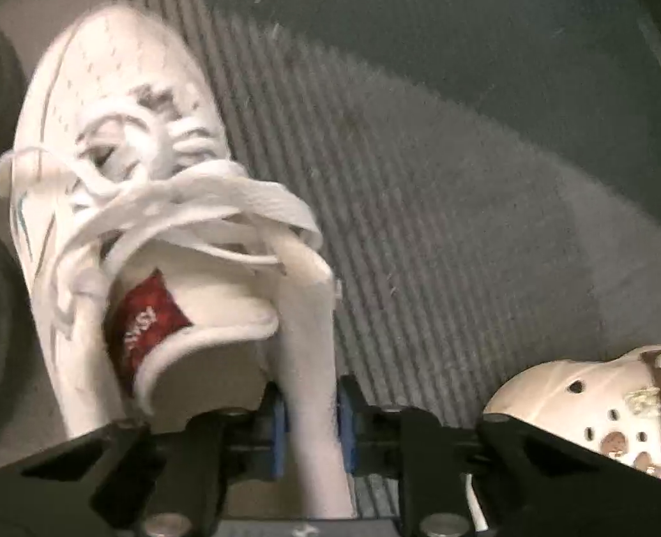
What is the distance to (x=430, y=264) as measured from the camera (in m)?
0.27

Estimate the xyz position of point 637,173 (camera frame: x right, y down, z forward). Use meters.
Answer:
(0.328, -0.106, 0.427)

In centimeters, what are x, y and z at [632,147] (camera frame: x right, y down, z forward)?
(33.8, -14.0, 44.3)

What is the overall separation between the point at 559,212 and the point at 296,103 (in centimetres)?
21.7

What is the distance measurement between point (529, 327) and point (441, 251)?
8.2 cm

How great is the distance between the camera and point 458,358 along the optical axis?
0.862 feet

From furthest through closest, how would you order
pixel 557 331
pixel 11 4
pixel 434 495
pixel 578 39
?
pixel 578 39, pixel 557 331, pixel 11 4, pixel 434 495

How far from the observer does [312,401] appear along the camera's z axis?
112mm

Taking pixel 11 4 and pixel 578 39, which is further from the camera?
pixel 578 39

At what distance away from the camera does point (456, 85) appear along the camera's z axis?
0.34m

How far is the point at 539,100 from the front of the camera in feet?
1.25

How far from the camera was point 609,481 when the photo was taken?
0.205 ft

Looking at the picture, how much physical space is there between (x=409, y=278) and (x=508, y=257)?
0.09 meters

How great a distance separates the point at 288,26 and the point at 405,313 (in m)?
0.20

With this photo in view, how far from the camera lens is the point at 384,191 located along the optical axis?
27.5 cm

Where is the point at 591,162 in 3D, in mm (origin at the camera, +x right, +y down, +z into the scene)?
(243, -101, 388)

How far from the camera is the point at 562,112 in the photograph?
39.2cm

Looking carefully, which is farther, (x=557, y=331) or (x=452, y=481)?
(x=557, y=331)

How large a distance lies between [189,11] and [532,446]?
0.30 m

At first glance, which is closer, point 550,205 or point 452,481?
point 452,481

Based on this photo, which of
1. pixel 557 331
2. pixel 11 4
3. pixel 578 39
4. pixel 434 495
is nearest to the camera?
pixel 434 495

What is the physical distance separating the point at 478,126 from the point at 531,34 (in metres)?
0.19

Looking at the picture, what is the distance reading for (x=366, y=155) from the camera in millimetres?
278
